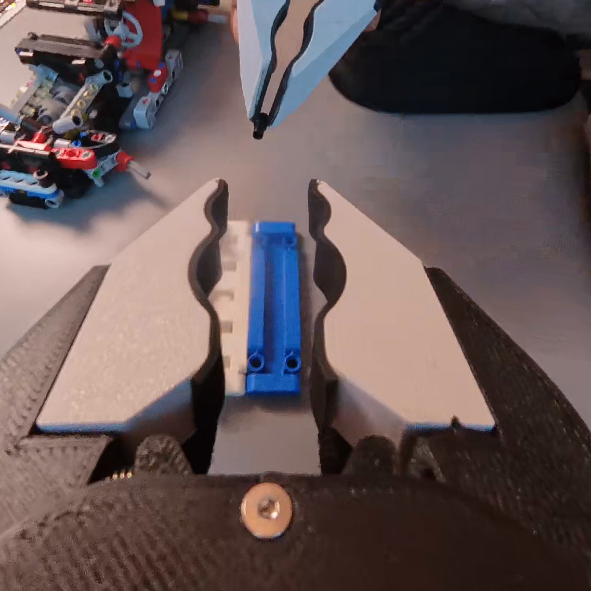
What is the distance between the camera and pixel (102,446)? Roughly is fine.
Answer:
6 cm
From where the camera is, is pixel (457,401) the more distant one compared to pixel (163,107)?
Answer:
No
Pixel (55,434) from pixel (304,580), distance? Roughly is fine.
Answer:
4 cm
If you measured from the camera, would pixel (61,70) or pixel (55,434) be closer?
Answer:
Pixel (55,434)
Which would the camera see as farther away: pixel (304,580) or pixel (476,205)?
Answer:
Pixel (476,205)
